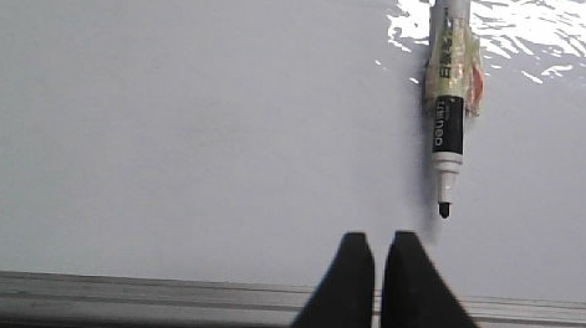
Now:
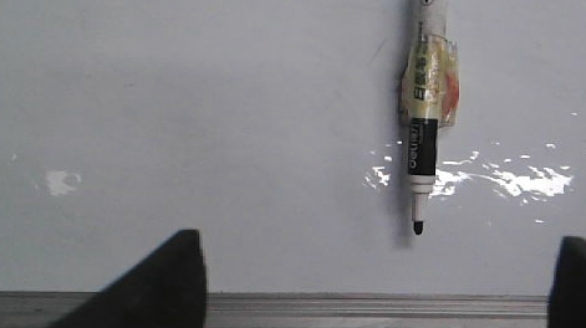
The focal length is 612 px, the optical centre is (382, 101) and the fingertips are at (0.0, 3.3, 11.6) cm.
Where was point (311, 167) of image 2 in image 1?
[331, 152]
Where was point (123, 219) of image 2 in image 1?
[136, 201]
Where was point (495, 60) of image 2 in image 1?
[518, 60]
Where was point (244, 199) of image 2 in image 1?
[263, 183]
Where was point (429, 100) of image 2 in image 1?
[455, 78]
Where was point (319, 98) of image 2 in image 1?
[340, 87]
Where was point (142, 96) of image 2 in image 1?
[165, 79]
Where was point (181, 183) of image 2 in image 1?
[200, 165]
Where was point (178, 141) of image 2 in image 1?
[199, 123]
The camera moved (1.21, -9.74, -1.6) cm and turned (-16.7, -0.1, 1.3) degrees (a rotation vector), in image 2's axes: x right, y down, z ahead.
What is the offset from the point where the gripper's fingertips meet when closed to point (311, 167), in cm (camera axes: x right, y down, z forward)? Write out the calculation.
In image 1: (331, 152)
Lens distortion: small
With the camera's turn undone = (331, 152) rotated by (16.7, 0.1, -1.3) degrees = (330, -27)
Disparity in y = -27 - 167 = -194 px
Pixels from centre = -27 - 101 = -128 px
Depth = (focal length · move down - pixels from centre · move ahead) / disparity = (612 · (-9.74) - (-128) · (-1.6)) / (-194) = (-5960.88 - 204.8) / (-194) = -6165.68 / (-194) = 31.8 cm
Right of the camera = (x - centre x) · depth / focal length = (311 - 382) · 31.8 / 612 = -3.7 cm
Down from the camera = (y - centre y) · depth / focal length = (167 - 101) · 31.8 / 612 = 3.4 cm
From the fingertips = (right, down, depth) - fingertips = (-3.7, 3.4, 31.8) - (0.0, 3.3, 11.6) = (-3.7, 0.1, 20.2) cm
If I closed now, would that point be between the fingertips? no
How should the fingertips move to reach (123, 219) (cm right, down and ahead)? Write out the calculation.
In image 1: (136, 201)
Lens distortion: small
With the camera's turn undone = (136, 201) rotated by (16.7, 0.1, -1.3) degrees = (139, 27)
Disparity in y = 27 - 219 = -192 px
Pixels from centre = 27 - 101 = -74 px
Depth = (focal length · move down - pixels from centre · move ahead) / disparity = (612 · (-9.74) - (-74) · (-1.6)) / (-192) = (-5960.88 - 118.4) / (-192) = -6079.28 / (-192) = 31.7 cm
Right of the camera ≈ -13.3 cm
Down from the camera ≈ 6.0 cm
From the fingertips = (right, down, depth) - fingertips = (-13.3, 6.0, 31.7) - (0.0, 3.3, 11.6) = (-13.3, 2.7, 20.1) cm
If I closed now, would that point be between the fingertips? no
